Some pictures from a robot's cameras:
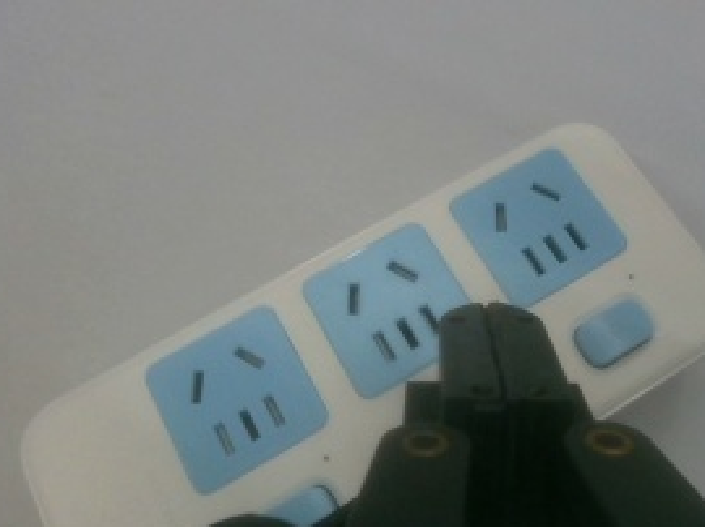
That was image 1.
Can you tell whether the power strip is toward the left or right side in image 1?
left
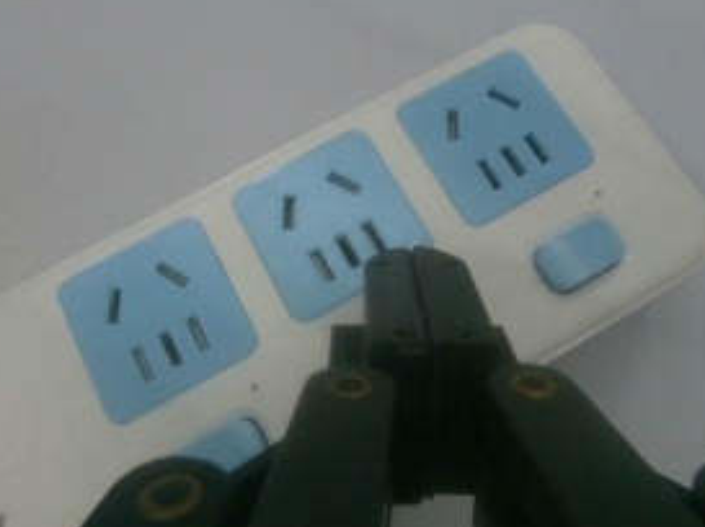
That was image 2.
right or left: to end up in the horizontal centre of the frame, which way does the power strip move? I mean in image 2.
left
